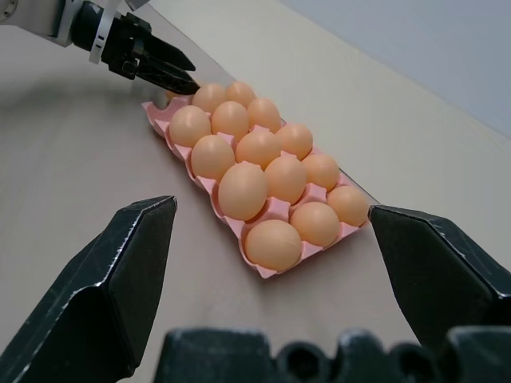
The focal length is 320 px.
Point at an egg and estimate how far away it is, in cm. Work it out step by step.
Pixel: (274, 242)
Endpoints: (247, 235), (300, 253)
Apparent size = √((300 − 247)² + (253 − 235)²) = 56 px
Actual size ≈ 4.3 cm
Depth = focal length × actual size / apparent size = 320 × 4.3 / 56 = 24.6 cm
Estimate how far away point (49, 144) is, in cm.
32.3
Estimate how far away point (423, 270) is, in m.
0.074
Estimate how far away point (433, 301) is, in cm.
7.1
